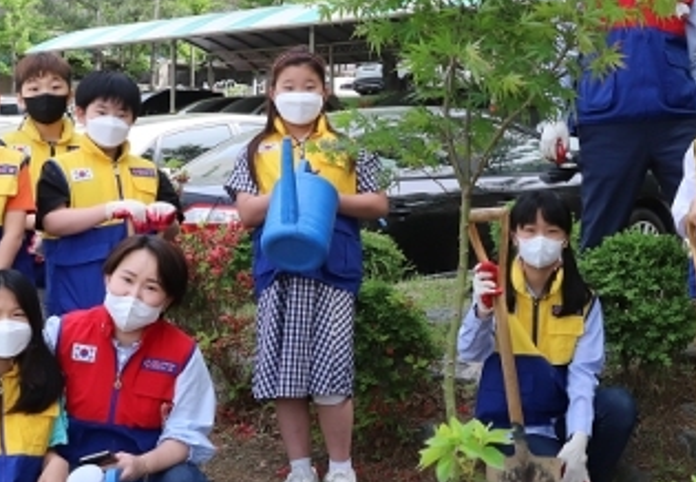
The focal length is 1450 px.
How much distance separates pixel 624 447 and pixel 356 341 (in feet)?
3.96

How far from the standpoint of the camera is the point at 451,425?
323 cm

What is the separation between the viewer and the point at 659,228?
964 cm

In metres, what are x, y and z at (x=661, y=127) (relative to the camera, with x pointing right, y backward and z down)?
(1.19, -5.45, -0.43)

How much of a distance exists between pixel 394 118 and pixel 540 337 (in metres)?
1.03

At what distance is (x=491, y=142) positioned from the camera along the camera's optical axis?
4138 millimetres

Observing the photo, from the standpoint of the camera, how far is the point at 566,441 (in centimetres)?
484

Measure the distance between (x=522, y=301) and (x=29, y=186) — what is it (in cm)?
185

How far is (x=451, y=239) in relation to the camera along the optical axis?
437 inches

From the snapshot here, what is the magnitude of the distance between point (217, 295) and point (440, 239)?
482 cm

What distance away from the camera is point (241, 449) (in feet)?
20.3

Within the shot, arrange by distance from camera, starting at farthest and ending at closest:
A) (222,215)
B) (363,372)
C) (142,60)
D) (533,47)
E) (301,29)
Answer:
1. (142,60)
2. (301,29)
3. (222,215)
4. (363,372)
5. (533,47)

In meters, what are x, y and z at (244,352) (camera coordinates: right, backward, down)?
(-0.47, -6.61, 0.51)

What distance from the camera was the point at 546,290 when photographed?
4819 mm

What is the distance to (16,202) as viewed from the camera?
17.4ft

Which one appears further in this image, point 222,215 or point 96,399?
point 222,215

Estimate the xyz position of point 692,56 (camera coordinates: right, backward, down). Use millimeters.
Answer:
(1314, -5468, -706)

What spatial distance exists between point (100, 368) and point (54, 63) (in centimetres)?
176

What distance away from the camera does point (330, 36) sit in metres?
26.0

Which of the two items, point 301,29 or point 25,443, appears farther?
point 301,29

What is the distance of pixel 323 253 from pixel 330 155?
0.55m

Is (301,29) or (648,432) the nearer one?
(648,432)

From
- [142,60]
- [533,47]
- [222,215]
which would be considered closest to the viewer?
[533,47]
